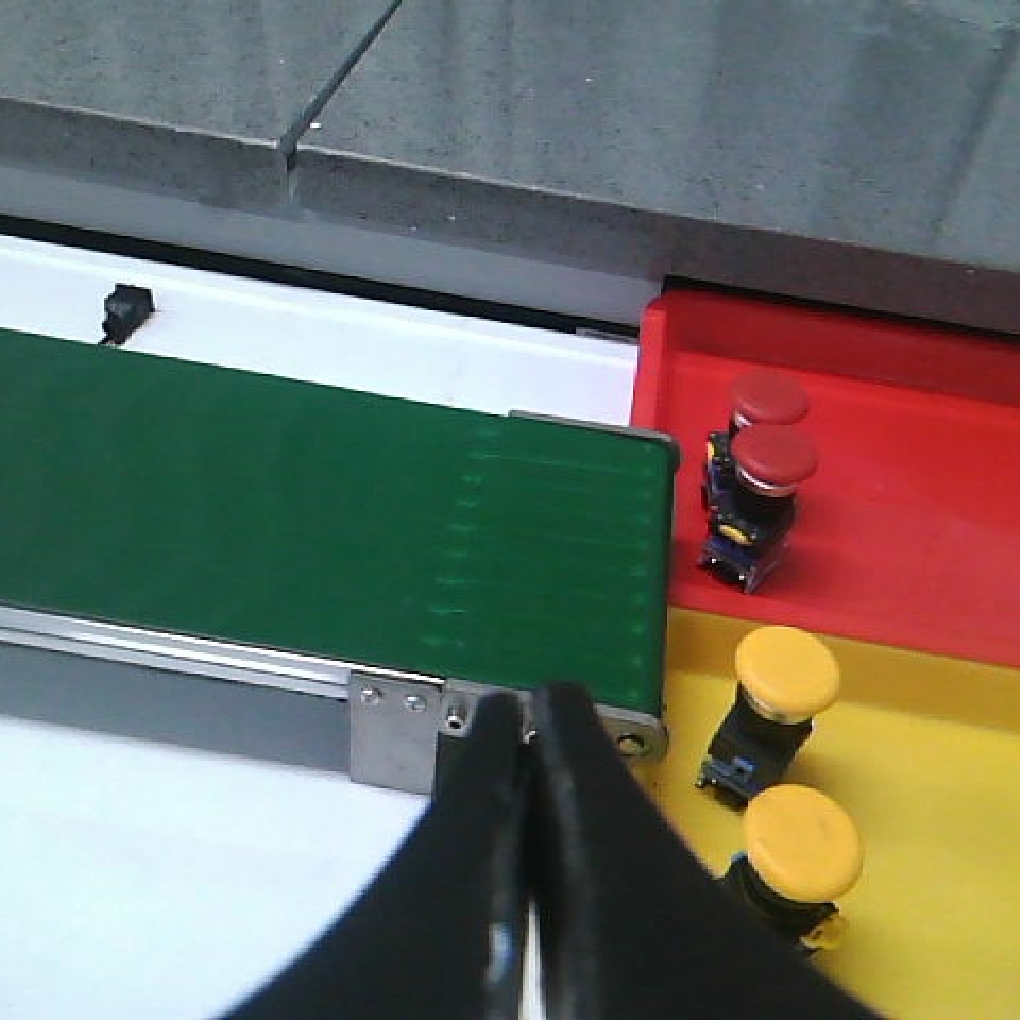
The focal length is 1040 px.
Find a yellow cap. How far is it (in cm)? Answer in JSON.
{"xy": [802, 844], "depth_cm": 32.7}
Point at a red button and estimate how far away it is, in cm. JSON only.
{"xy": [770, 398], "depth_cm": 49.1}
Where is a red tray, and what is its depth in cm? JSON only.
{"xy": [1010, 498], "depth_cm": 57.1}
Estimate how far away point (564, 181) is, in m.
0.590
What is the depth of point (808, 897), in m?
0.320
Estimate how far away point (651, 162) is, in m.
0.621
